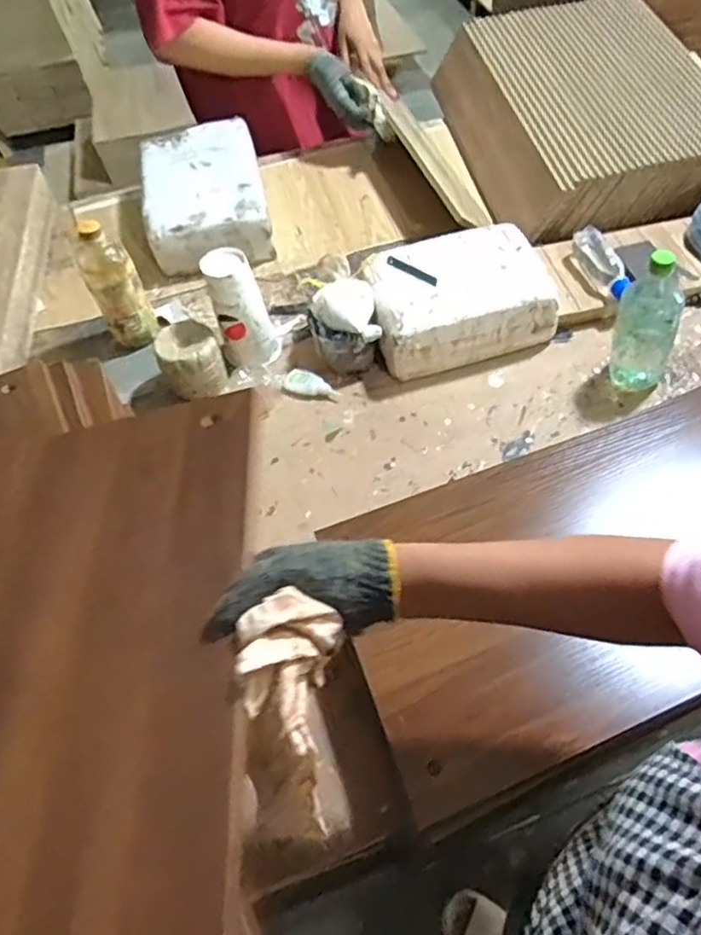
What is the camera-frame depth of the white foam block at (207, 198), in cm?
109.8
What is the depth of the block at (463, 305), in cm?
97.0
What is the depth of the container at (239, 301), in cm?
91.0
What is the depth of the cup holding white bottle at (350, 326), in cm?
94.5
